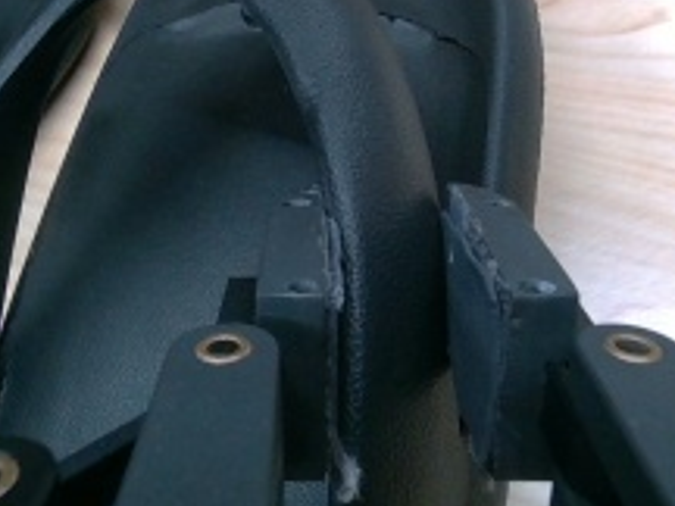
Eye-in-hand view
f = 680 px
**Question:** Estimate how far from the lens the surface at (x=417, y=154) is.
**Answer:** 9.3 cm.

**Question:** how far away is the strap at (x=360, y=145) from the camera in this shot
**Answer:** 8.9 cm.

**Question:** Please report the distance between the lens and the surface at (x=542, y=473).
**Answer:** 7.7 cm.

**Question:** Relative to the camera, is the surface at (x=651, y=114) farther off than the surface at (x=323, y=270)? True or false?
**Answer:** True.

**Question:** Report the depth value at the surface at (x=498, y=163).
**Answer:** 12.3 cm.

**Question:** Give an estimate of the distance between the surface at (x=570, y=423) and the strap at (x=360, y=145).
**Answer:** 4.2 cm.

